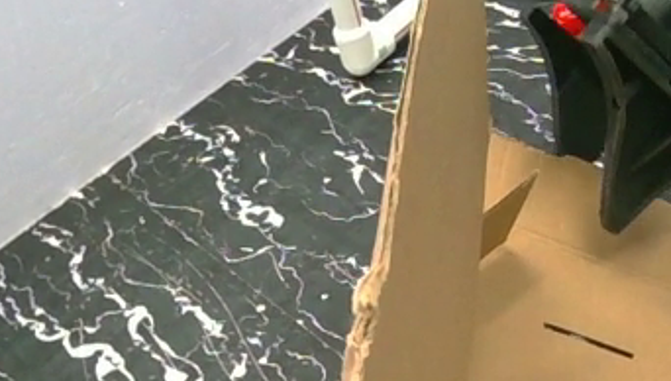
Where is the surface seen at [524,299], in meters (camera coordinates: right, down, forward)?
(0.111, 0.064, 0.489)

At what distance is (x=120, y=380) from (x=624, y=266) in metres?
0.360

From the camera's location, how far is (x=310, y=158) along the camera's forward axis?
74.0 centimetres

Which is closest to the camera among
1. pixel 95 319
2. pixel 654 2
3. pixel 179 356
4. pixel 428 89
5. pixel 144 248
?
pixel 428 89

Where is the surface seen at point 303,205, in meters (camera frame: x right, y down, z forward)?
(-0.026, 0.014, 0.697)

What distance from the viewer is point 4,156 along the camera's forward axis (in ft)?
2.424

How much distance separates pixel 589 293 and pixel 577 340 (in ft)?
0.121

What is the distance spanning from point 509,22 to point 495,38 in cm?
2.4

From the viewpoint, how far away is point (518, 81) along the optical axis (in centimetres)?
74.5

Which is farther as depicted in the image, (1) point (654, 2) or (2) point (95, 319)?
(2) point (95, 319)

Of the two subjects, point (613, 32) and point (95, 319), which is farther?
point (95, 319)

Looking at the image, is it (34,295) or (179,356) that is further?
(34,295)

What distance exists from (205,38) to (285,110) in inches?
4.34

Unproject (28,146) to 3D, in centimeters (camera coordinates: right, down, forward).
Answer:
(-26.4, -3.6, 74.9)

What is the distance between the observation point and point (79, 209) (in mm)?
768

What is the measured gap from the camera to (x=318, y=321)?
1.984 ft

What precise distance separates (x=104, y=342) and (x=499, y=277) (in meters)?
0.316

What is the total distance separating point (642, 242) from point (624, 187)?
68mm

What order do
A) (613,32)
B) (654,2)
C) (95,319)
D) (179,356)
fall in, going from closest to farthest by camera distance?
1. (613,32)
2. (654,2)
3. (179,356)
4. (95,319)

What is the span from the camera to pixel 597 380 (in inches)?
18.26

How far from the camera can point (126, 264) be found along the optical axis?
0.699m

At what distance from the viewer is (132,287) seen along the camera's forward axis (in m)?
0.679

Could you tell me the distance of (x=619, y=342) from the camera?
0.485 meters
